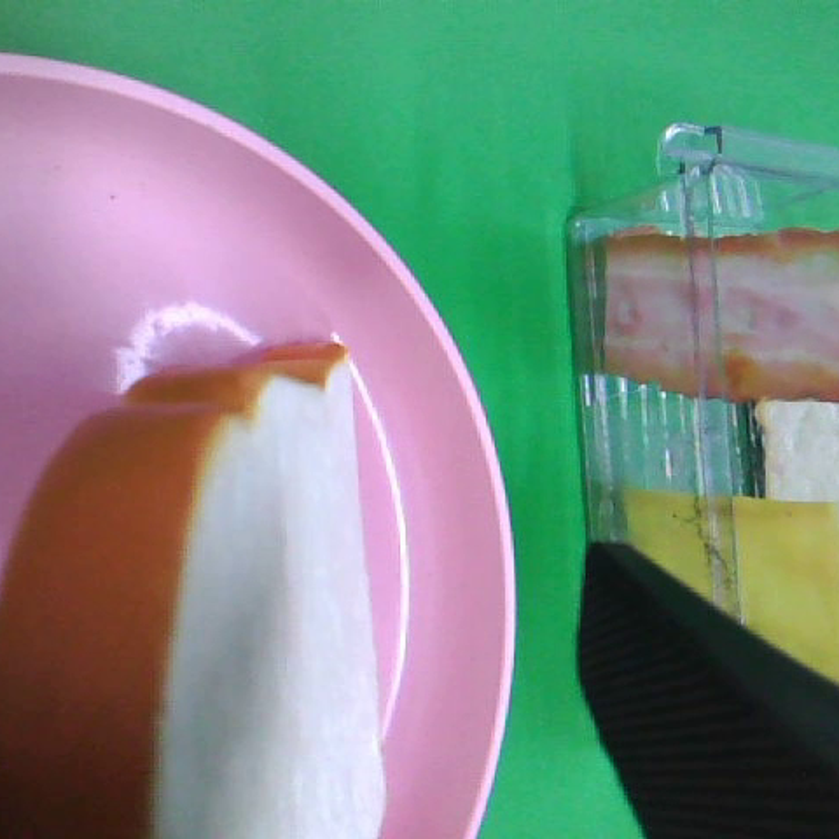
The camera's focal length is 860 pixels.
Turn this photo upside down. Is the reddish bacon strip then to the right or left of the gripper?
left
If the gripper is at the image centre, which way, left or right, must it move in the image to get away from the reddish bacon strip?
left
